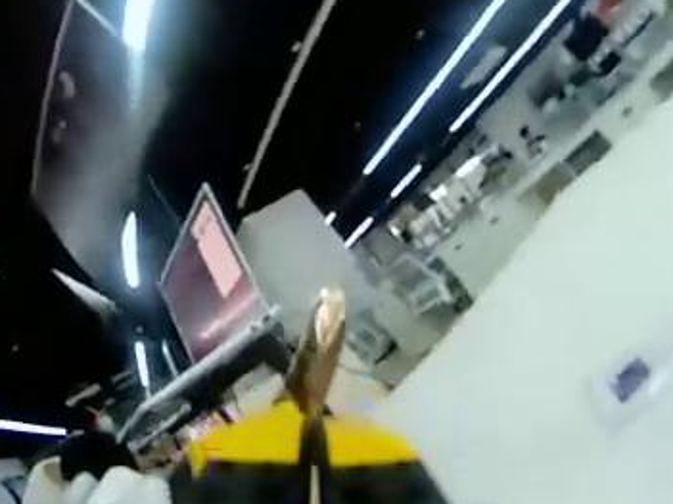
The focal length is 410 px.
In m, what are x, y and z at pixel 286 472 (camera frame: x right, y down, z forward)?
(-0.011, 0.052, 0.084)

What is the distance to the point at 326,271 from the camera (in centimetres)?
476.1

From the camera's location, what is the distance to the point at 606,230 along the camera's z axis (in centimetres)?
40.2

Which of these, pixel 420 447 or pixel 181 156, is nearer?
pixel 420 447

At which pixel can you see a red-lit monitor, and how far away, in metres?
(208, 271), 0.677 metres

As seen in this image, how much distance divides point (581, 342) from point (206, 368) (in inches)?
16.65

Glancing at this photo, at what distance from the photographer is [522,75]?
4.500m

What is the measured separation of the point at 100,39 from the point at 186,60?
7.351 feet

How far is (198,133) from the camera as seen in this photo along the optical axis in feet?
10.645

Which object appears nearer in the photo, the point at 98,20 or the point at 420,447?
the point at 420,447

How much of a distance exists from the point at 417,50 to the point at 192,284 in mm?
4392

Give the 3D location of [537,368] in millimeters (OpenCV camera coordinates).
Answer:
(155, 89, 271)

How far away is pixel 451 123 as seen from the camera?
5167 mm

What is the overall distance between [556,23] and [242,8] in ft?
13.265

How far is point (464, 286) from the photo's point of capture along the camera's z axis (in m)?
3.018

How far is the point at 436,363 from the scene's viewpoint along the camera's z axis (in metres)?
0.494

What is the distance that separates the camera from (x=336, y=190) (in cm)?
573.4

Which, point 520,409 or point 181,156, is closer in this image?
point 520,409
